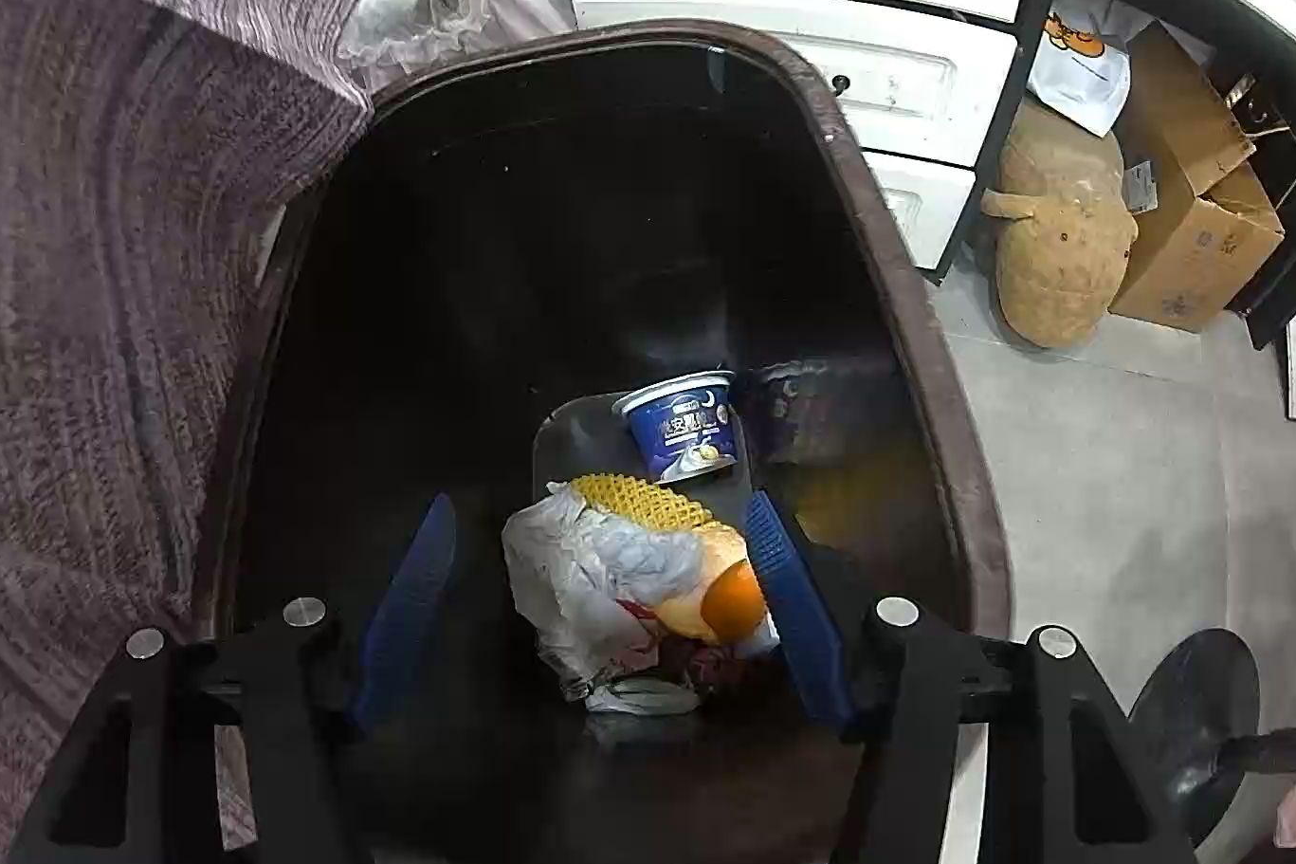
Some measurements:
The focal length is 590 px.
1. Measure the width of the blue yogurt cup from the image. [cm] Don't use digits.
Seven centimetres
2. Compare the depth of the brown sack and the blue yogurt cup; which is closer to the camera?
The blue yogurt cup
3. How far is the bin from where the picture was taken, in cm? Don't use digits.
Thirteen centimetres
